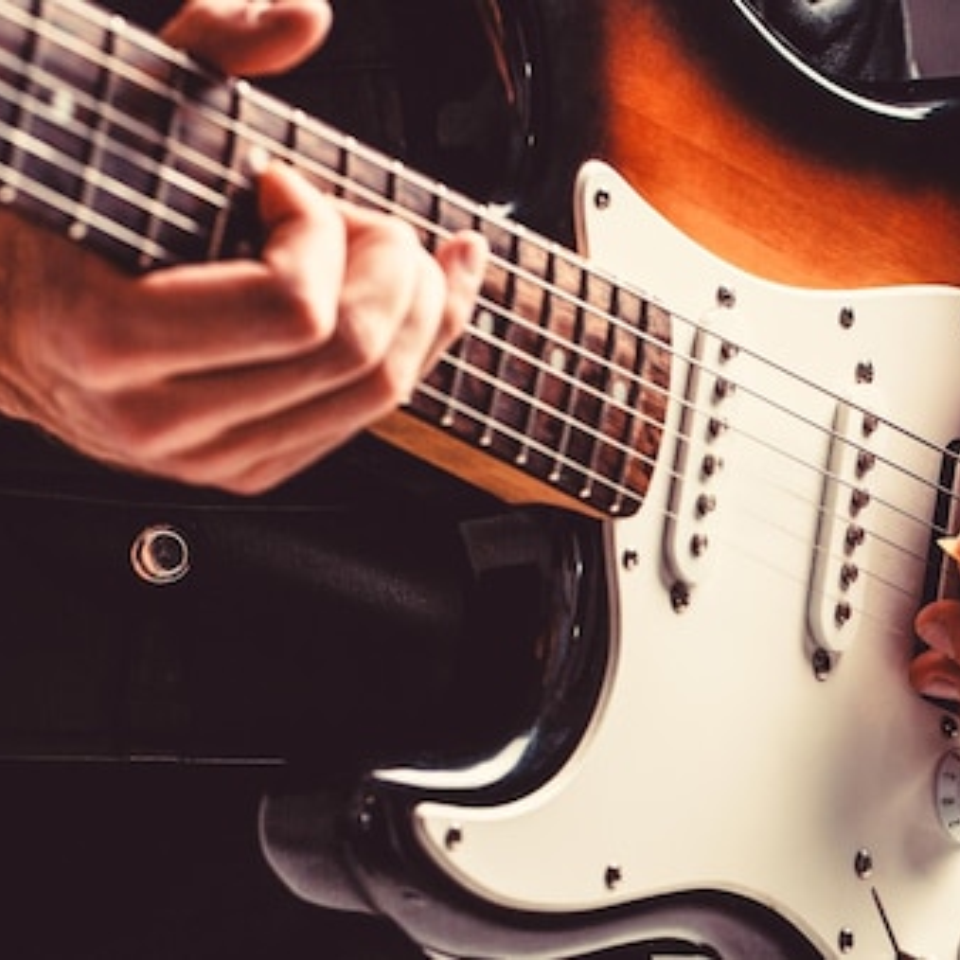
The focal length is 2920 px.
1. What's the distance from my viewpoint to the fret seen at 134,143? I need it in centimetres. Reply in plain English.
Seen from the camera, the fret seen at 134,143 lies at a depth of 61.1 cm.
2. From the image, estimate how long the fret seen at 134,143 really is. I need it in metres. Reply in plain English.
The object referred to as the fret seen at 134,143 is roughly 0.050 m long.
